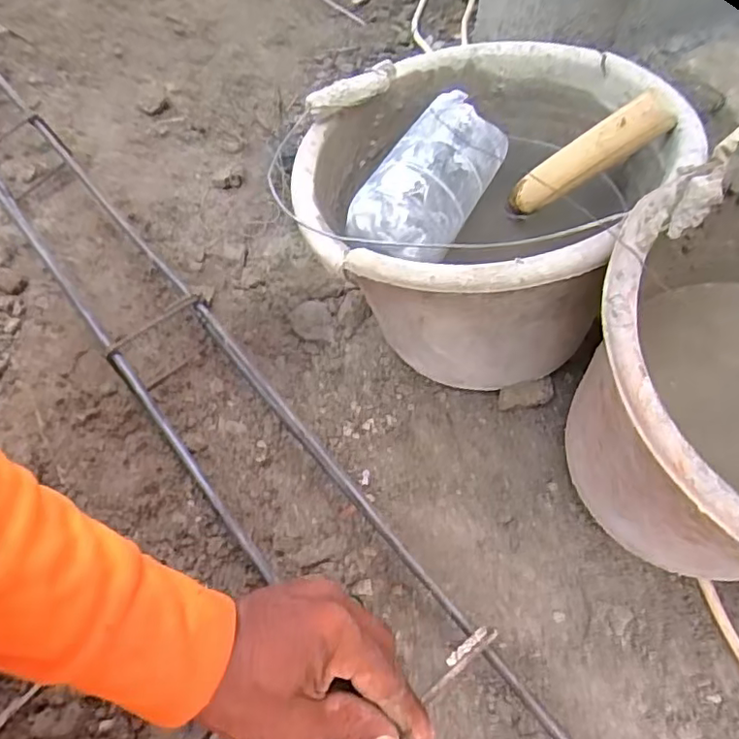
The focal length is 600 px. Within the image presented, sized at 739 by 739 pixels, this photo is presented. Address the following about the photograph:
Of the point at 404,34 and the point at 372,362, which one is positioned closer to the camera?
the point at 372,362

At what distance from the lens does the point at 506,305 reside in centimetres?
42.2

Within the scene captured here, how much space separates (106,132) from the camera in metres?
0.818

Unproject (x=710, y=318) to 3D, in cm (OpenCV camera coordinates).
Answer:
(26.0, -3.9, 45.8)

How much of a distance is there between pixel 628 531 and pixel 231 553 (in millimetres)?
298

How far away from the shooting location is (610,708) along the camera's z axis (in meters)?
0.421

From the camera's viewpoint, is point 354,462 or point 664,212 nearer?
point 664,212

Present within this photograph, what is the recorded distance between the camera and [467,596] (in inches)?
18.21

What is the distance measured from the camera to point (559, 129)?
1.763ft

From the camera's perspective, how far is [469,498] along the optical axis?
0.506 m

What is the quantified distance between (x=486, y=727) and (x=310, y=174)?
413 mm

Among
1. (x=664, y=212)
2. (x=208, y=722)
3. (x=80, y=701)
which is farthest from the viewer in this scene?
(x=80, y=701)

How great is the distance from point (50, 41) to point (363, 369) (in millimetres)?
810

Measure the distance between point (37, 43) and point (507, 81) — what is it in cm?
82.6

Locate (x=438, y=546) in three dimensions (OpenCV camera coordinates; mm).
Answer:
(56, 143, 488)

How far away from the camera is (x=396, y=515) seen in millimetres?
501

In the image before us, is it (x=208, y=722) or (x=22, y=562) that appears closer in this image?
(x=22, y=562)

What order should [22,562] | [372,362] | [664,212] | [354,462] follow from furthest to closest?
1. [372,362]
2. [354,462]
3. [664,212]
4. [22,562]

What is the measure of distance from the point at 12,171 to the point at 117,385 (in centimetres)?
40.0

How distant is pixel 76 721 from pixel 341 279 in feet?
1.432

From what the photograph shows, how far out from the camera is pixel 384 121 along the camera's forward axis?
517 millimetres

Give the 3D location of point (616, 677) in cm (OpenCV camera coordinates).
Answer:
(17.6, 21.9, 43.1)

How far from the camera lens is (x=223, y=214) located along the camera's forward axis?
704 millimetres
